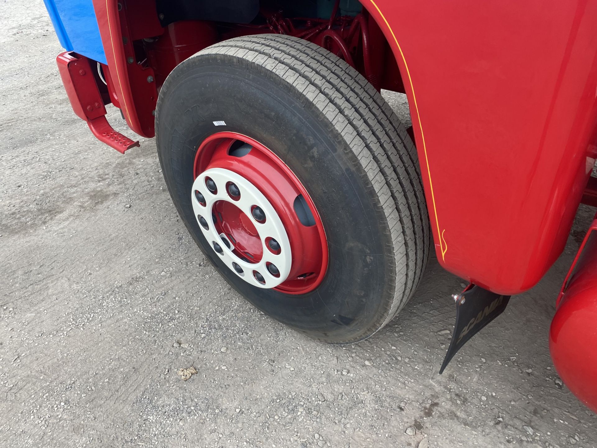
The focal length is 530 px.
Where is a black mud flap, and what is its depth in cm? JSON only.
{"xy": [473, 316], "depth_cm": 153.0}
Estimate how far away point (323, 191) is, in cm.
150.1
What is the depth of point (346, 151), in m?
1.406
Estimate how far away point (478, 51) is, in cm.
111.1
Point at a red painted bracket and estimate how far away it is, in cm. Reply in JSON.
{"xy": [89, 100], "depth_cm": 241.4}
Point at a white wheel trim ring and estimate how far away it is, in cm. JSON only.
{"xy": [261, 229], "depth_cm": 165.6}
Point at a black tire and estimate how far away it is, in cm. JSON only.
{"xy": [323, 161], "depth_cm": 145.2}
